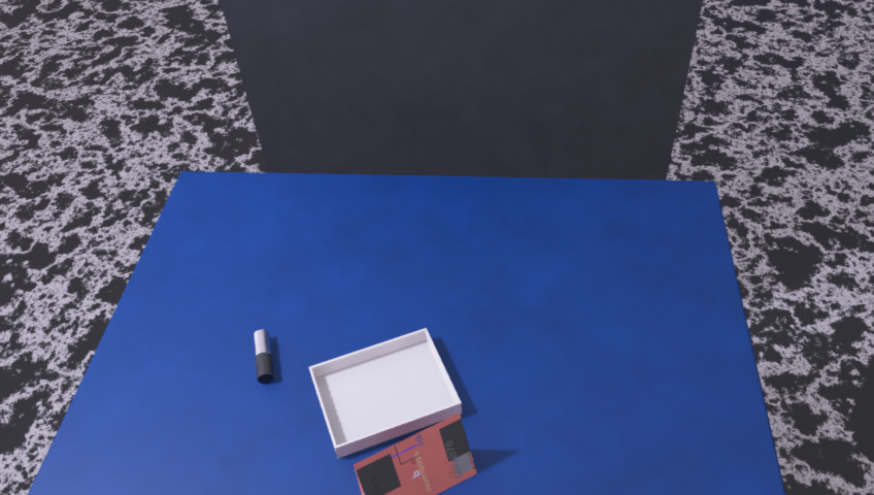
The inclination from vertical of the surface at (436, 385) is 90 deg.
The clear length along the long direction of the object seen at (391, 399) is 104 millimetres.
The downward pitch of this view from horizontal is 46 deg.
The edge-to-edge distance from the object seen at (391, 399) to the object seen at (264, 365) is 32 millimetres.
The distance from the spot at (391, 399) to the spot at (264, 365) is 115 millimetres.
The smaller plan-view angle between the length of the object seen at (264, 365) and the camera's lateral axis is 77 deg.
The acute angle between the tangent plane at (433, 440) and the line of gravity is 24 deg.
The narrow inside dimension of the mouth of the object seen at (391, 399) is 80 millimetres.
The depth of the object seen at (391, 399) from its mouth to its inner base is 14 millimetres.
